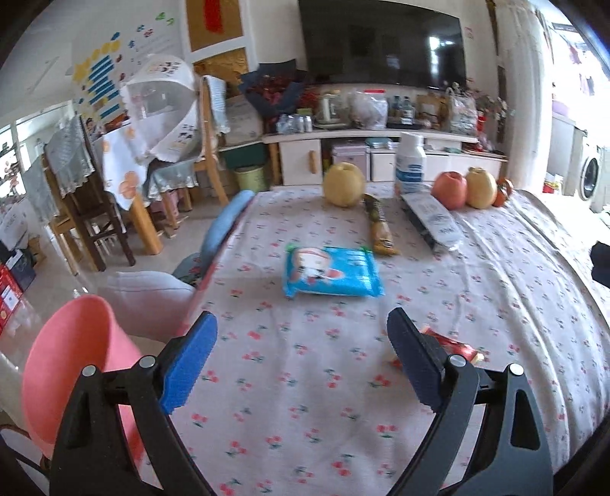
> Report the point-to-point distance between the spot at (x=218, y=265) and the spot at (x=445, y=200). [meters]
A string stretched from the spot at (x=218, y=265) to the spot at (x=445, y=200) would measure 0.401 m.
> Report the point-to-point distance between the spot at (x=348, y=99) and the spot at (x=253, y=156). [meters]
A string stretched from the spot at (x=348, y=99) to the spot at (x=253, y=156) would measure 0.707 m.
> Report the point-to-point distance between the spot at (x=482, y=196) and the spot at (x=475, y=355). [meters]
A string stretched from the spot at (x=482, y=196) to the spot at (x=475, y=355) would measure 0.354 m.
> Range to the spot at (x=348, y=99)? [meters]
The camera is separated from the spot at (x=348, y=99) by 1.219 m.
> Which is further off, the spot at (x=475, y=355) or the spot at (x=445, y=200)?
Seen from the camera, of the spot at (x=475, y=355) and the spot at (x=445, y=200) the further one is the spot at (x=445, y=200).
